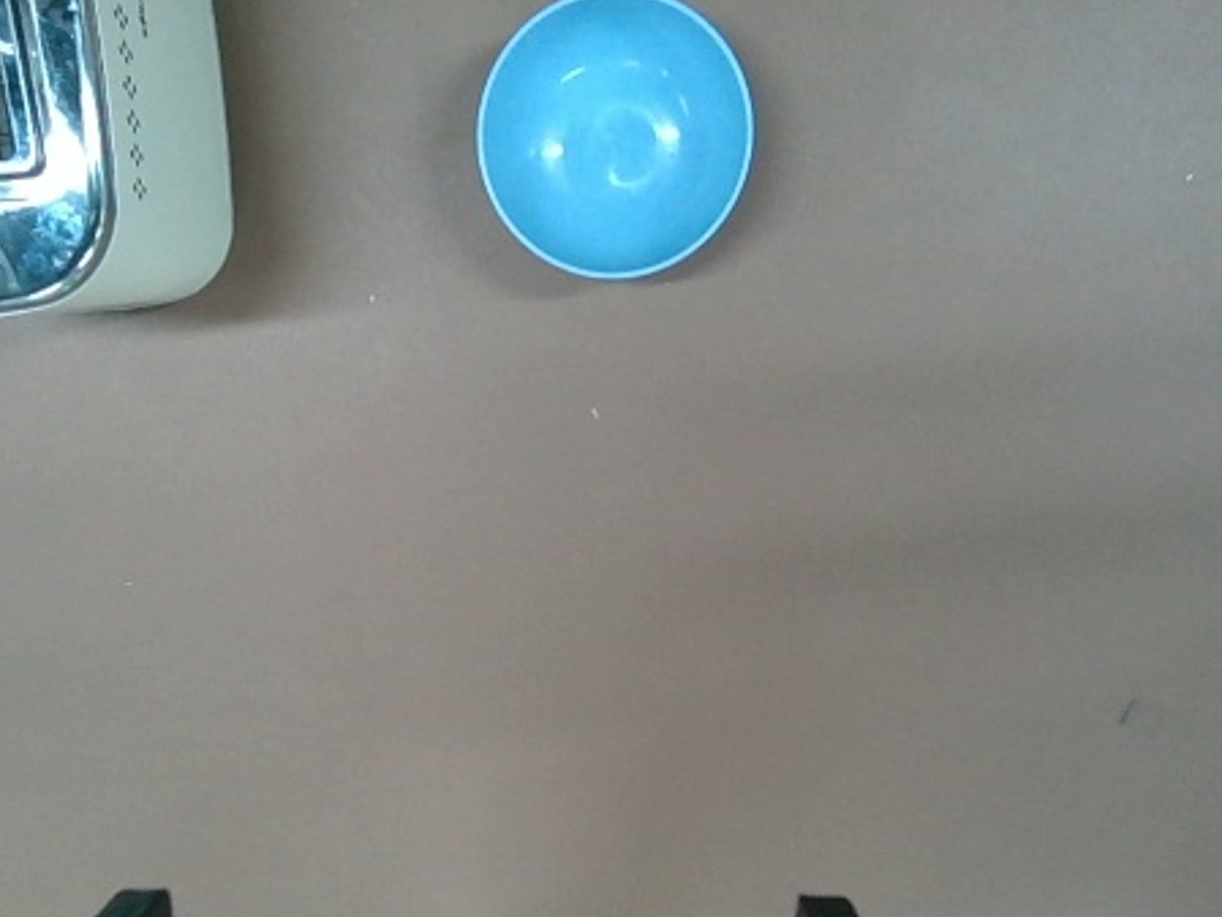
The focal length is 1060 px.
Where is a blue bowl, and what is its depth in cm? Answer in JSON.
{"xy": [616, 107], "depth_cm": 54.8}
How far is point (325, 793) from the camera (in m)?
0.66
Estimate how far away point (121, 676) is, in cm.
64.7
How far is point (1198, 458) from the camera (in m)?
0.59
